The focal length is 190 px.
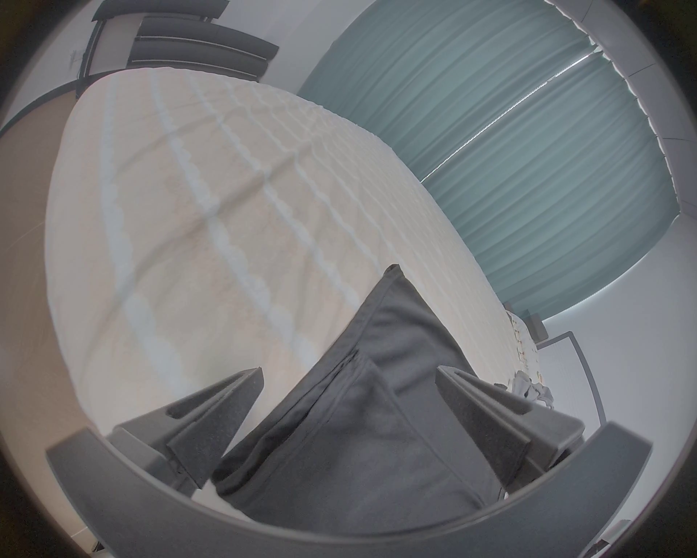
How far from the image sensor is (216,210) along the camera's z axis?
0.13 m

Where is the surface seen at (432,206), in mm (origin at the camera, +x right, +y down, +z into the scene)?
(416, -360, 852)

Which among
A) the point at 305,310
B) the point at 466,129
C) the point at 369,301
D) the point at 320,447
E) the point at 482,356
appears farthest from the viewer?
the point at 466,129

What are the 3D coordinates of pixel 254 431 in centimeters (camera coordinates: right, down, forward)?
(-5.4, 8.8, 8.4)

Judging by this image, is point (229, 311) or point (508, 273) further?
point (508, 273)

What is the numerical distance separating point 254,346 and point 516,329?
1.66 m

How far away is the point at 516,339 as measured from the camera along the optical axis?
100.1 centimetres

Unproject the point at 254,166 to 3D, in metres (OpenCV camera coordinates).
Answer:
(-0.107, -0.130, 0.184)

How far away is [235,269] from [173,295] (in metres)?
0.05

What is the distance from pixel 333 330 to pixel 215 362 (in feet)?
0.31

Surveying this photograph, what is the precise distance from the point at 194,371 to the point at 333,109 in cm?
209.1

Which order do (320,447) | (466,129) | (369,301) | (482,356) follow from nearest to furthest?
(320,447) < (369,301) < (482,356) < (466,129)

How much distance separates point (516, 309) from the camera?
4.622ft

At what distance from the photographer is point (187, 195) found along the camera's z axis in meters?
0.12

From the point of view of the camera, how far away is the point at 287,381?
0.378 ft

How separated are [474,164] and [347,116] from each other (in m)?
1.15

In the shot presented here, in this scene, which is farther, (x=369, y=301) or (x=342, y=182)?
(x=342, y=182)

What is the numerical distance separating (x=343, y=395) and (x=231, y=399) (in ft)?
0.30

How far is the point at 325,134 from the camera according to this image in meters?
0.40

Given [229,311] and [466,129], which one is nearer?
[229,311]

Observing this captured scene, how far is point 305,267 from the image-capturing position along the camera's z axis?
0.17m

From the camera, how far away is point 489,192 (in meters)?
1.14

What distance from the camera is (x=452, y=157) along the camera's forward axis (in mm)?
1156
